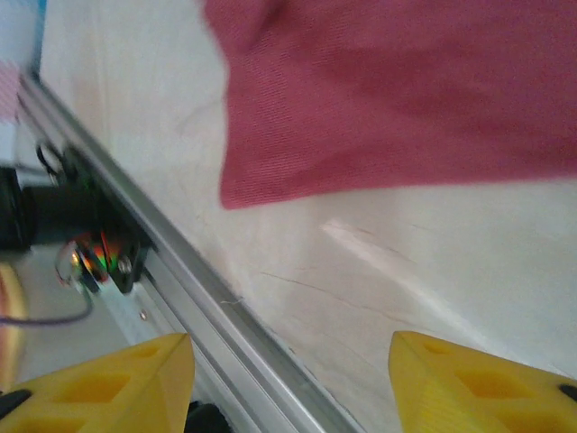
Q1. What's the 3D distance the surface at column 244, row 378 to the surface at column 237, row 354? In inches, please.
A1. 0.7 inches

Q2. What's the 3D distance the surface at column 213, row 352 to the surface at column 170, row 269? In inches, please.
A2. 3.1 inches

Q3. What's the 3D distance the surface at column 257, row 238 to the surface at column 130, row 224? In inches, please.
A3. 6.1 inches

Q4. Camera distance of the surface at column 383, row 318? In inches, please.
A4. 7.0 inches

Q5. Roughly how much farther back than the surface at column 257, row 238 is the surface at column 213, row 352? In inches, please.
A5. 1.4 inches

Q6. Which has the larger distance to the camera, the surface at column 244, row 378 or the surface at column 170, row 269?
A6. The surface at column 170, row 269

